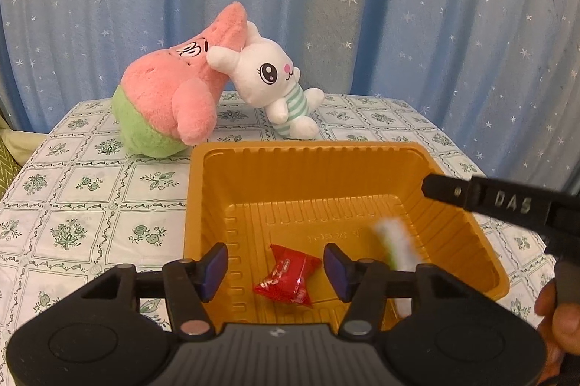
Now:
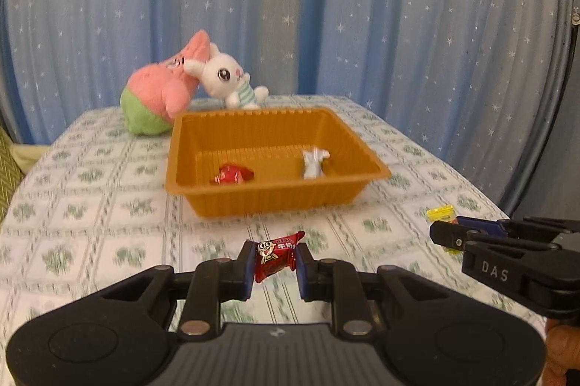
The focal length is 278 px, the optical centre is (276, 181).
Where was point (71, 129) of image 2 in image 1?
[55, 134]
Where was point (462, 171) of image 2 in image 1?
hidden
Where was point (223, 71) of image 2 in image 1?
[267, 67]
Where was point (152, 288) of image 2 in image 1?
on the gripper
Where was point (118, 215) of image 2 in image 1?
hidden
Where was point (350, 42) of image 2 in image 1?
[417, 36]
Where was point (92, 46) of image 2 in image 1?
[92, 18]
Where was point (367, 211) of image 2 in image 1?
hidden
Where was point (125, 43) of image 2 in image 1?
[132, 15]
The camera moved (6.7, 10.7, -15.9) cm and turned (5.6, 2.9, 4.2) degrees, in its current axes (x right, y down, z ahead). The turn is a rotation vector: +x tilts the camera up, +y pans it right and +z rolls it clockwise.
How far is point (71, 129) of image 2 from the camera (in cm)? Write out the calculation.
Match in image 1: (55, 134)
Lens distortion: too large to triangulate
Depth by eye ≈ 52.7 cm
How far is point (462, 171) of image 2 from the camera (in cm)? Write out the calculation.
Match in image 1: hidden, so can't triangulate
Depth by eye ≈ 110.2 cm
